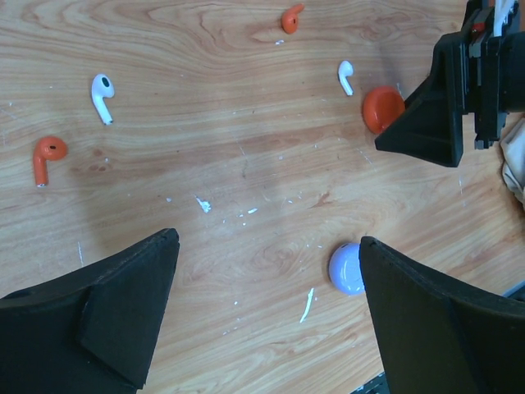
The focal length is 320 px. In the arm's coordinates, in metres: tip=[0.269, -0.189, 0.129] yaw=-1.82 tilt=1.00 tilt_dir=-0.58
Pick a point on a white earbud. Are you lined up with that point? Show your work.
White earbud: pixel (102, 88)
Spot straight below the gripper: (201, 228)
Gap right in the image ≈ -0.075 m
Gap up in the image ≈ 0.095 m
Image right, in the arm's axes = (cos(yaw), sin(yaw)) = (cos(-1.82), sin(-1.82)) = (-0.247, -0.969)
Image up, in the arm's axes = (-sin(yaw), cos(yaw)) = (0.969, -0.247)
Move = gap right × image right + gap up × image up = -0.075 × (-0.247, -0.969) + 0.095 × (0.969, -0.247) = (0.111, 0.049) m
Goal = tip + move = (0.269, -0.189) + (0.111, 0.049) = (0.380, -0.140) m
Length of the move = √(0.111² + 0.049²) = 0.121 m
Lined up (within 0.02 m)? 0.121 ≥ 0.02, so no
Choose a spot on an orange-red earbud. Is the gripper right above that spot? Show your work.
Orange-red earbud: pixel (50, 148)
Spot straight below the gripper: (201, 228)
Gap right in the image ≈ -0.103 m
Gap up in the image ≈ 0.050 m
Image right, in the arm's axes = (cos(yaw), sin(yaw)) = (cos(-1.82), sin(-1.82)) = (-0.247, -0.969)
Image up, in the arm's axes = (-sin(yaw), cos(yaw)) = (0.969, -0.247)
Move = gap right × image right + gap up × image up = -0.103 × (-0.247, -0.969) + 0.050 × (0.969, -0.247) = (0.074, 0.087) m
Goal = tip + move = (0.269, -0.189) + (0.074, 0.087) = (0.343, -0.102) m
Length of the move = √(0.074² + 0.087²) = 0.114 m
Lined up (within 0.02 m)? 0.114 ≥ 0.02, so no
